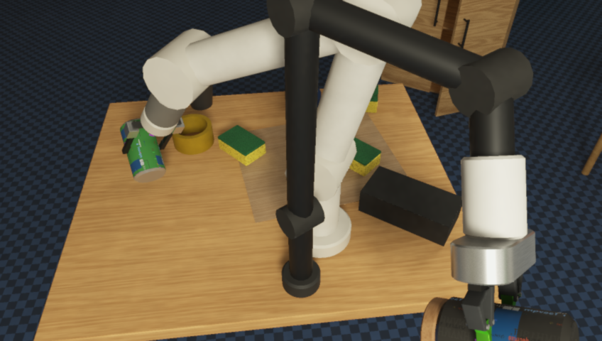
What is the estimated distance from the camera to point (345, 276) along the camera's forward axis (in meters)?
0.871

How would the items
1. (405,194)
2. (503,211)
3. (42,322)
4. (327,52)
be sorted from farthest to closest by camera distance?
1. (405,194)
2. (42,322)
3. (327,52)
4. (503,211)

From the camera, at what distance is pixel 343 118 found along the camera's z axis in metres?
0.695

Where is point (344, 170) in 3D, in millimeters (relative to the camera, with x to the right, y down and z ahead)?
(72, 1, 793)

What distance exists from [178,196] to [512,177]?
746 millimetres

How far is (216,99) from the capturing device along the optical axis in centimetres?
129.2

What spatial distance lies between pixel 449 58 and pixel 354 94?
0.222m

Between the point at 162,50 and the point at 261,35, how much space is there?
0.175 meters

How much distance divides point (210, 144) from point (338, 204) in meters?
0.411

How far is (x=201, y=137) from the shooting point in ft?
3.619

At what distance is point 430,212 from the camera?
906 millimetres

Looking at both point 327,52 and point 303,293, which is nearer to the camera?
point 327,52

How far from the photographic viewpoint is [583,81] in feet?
8.074

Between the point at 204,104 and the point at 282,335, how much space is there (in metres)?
0.726

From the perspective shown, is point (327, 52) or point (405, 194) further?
point (405, 194)

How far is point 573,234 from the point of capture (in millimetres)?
1726

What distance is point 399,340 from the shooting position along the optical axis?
4.703 ft

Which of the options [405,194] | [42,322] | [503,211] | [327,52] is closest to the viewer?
[503,211]

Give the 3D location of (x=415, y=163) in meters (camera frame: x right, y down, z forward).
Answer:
(0.261, -0.015, 1.094)

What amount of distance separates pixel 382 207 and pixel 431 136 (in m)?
1.293

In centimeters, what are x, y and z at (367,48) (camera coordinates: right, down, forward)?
(6.6, -12.1, 47.9)

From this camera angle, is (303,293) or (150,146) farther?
(150,146)

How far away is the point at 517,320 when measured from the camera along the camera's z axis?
1.428ft
